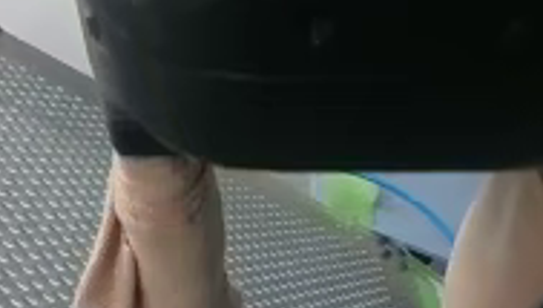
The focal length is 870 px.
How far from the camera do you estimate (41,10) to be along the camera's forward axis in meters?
1.08

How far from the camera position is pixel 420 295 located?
3.251 ft

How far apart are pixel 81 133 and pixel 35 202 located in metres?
0.15

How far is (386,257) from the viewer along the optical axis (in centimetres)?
102.5

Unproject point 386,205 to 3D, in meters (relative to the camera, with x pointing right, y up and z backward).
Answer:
(0.147, -0.066, -1.113)

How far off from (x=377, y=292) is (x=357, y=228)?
0.426 feet

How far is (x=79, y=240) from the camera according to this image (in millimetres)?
700

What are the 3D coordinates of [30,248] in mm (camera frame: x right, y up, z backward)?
(-181, -71, -655)

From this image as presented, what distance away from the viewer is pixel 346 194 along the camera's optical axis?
1081 millimetres

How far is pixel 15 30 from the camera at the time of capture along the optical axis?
3.228ft

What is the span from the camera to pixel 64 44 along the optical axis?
103.2cm

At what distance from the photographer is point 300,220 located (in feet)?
3.19

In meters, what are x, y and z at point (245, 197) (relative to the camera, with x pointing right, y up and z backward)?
(-0.028, -0.046, -0.941)

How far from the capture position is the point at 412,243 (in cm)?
106.9
